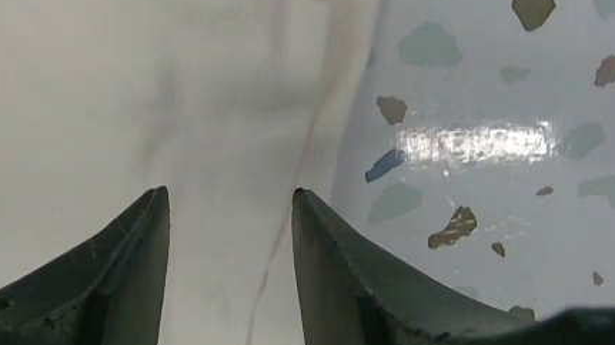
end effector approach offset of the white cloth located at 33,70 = 3 in.
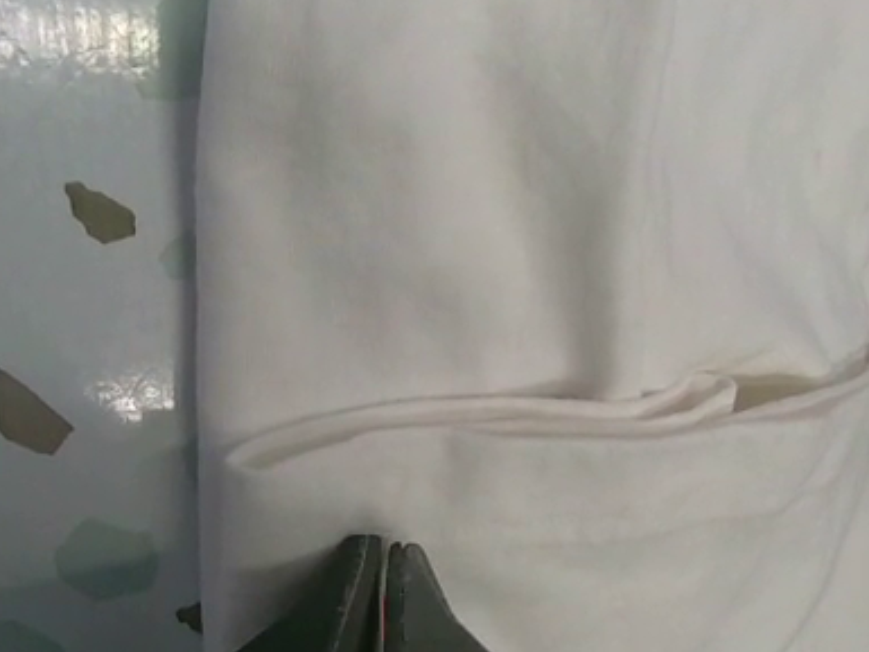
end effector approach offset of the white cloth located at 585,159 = 2 in.
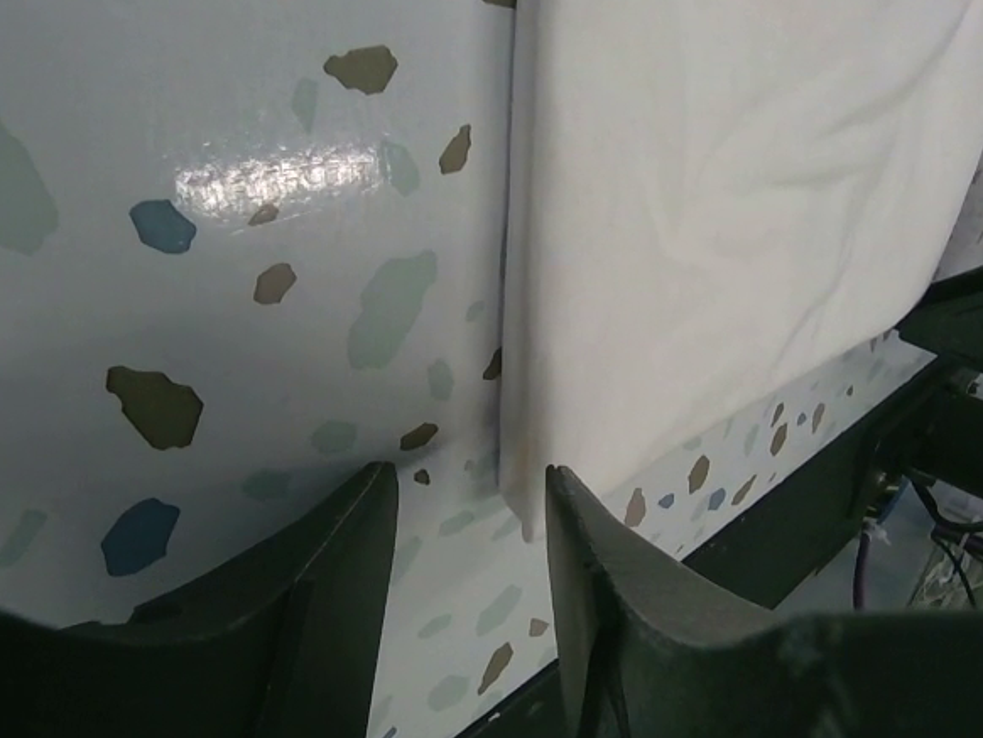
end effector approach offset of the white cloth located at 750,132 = 3 in.
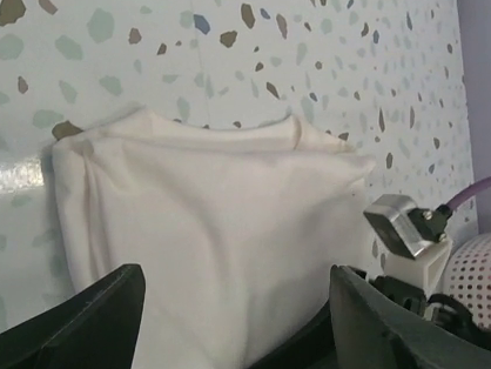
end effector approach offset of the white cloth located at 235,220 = 5 in.
